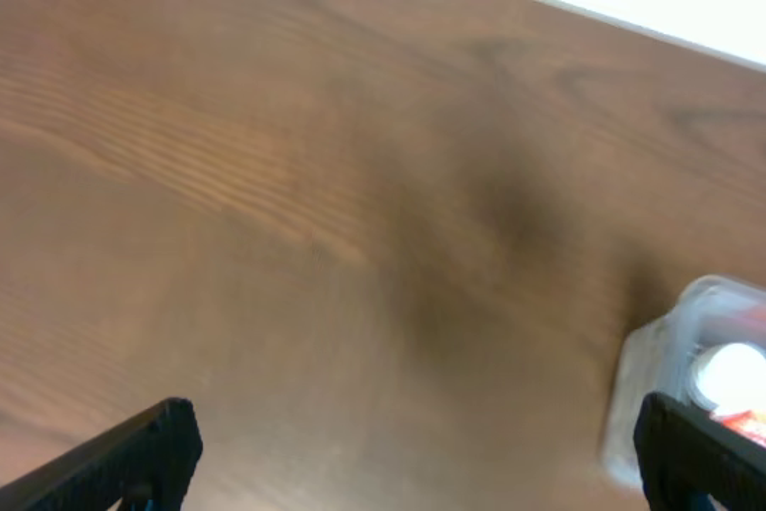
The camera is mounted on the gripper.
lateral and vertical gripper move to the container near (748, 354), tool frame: right by 0.18 meters, down by 0.08 meters
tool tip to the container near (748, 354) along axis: 0.12 meters
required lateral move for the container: right
